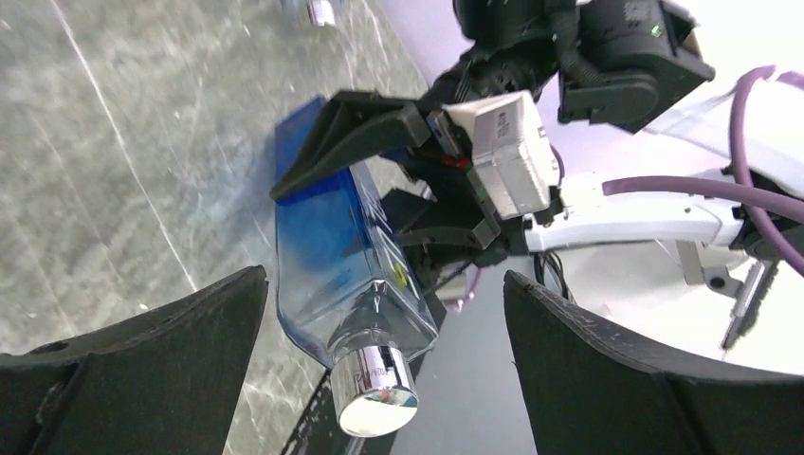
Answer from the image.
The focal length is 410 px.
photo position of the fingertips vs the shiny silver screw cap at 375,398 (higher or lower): Higher.
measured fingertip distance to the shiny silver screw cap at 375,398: 0.05 m.
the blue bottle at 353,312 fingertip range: 0.03 m.
